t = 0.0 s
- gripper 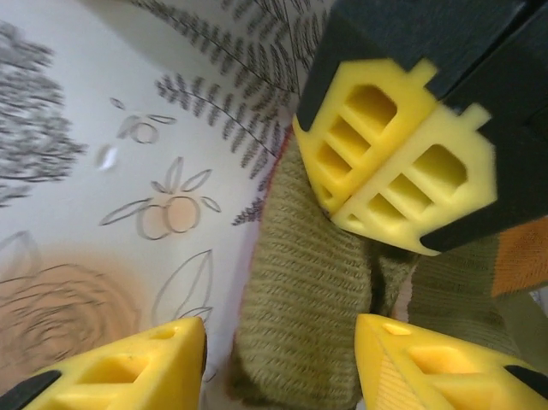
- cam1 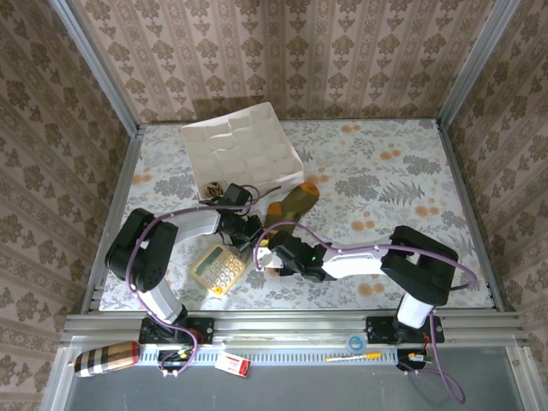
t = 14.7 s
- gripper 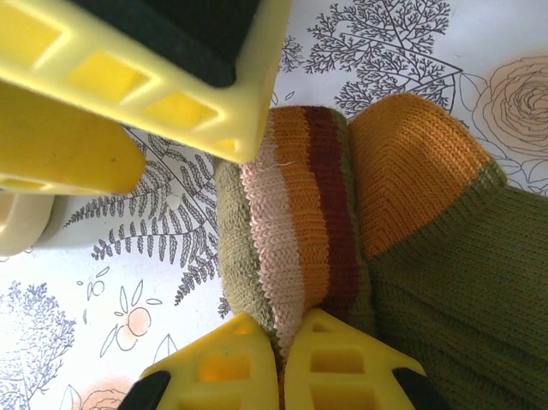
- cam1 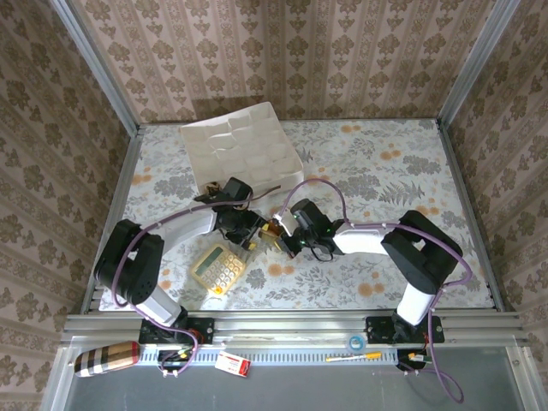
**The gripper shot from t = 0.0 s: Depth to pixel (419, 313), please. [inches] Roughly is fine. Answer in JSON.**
{"value_in": 5}

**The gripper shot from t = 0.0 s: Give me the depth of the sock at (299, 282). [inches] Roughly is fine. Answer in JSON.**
{"value_in": 4}

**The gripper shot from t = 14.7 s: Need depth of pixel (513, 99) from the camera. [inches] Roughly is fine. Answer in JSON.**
{"value_in": 5}

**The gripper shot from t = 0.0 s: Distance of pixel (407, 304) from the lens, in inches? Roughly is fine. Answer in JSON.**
{"value_in": 5}

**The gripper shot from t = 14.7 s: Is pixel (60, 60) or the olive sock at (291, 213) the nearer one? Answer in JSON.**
{"value": "pixel (60, 60)"}

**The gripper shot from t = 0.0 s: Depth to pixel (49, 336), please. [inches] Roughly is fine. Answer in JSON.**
{"value_in": 3}

